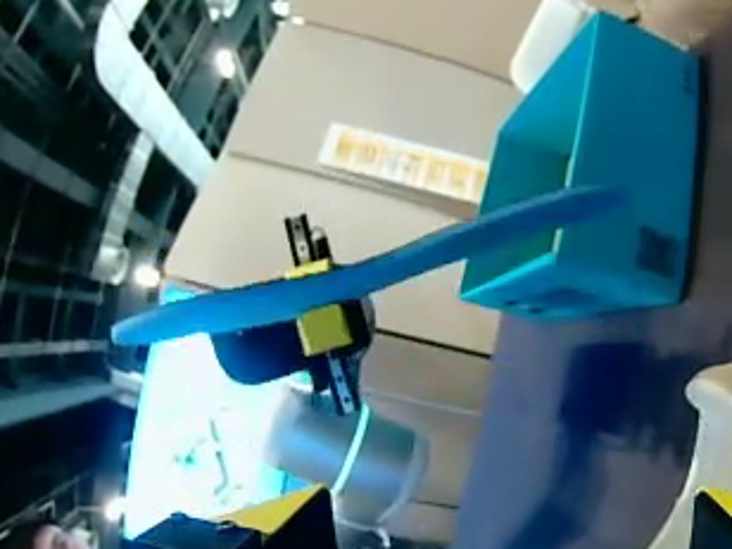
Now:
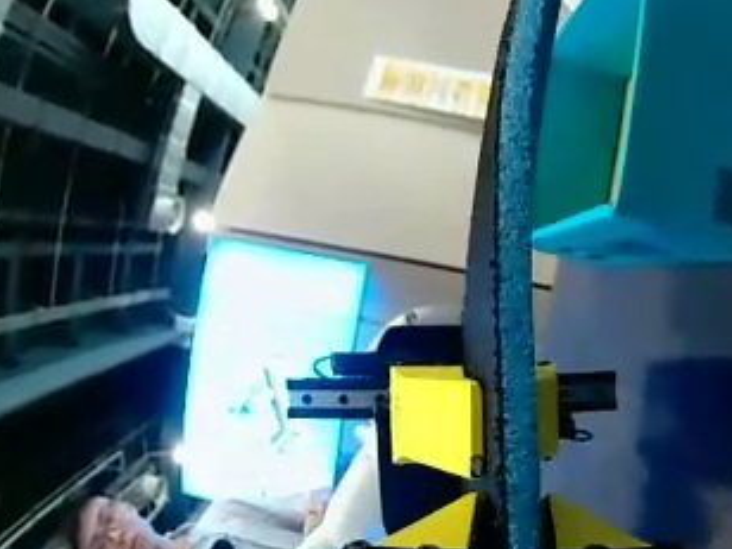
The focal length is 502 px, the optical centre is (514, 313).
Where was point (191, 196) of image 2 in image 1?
[135, 249]
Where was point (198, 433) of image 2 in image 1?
[141, 483]
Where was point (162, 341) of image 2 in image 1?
[98, 394]
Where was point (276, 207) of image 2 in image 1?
[228, 264]
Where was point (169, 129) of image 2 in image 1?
[120, 177]
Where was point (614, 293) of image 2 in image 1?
[551, 344]
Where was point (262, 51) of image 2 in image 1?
[216, 107]
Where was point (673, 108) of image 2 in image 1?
[604, 178]
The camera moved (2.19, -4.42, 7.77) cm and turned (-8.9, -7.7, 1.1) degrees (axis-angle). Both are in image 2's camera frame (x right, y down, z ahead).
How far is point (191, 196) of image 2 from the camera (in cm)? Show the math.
Match in image 1: (135, 249)
Lens distortion: too large to triangulate
Depth by eye: about 515.9 cm
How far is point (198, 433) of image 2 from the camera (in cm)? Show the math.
Match in image 1: (141, 483)
Lens distortion: too large to triangulate
Depth by eye: about 162.4 cm
